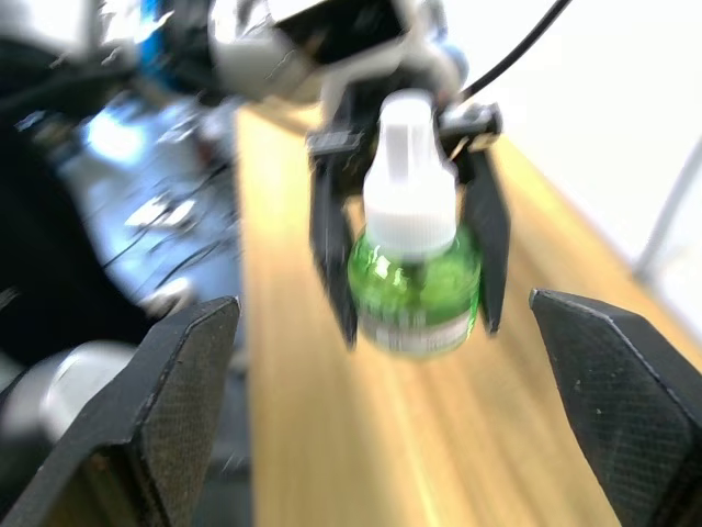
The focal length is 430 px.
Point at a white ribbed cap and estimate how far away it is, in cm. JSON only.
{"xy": [410, 180], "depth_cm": 10.5}
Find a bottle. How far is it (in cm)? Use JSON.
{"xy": [412, 262], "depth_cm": 11.7}
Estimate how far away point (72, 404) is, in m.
0.327
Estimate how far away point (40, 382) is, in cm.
33.2
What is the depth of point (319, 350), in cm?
31.9
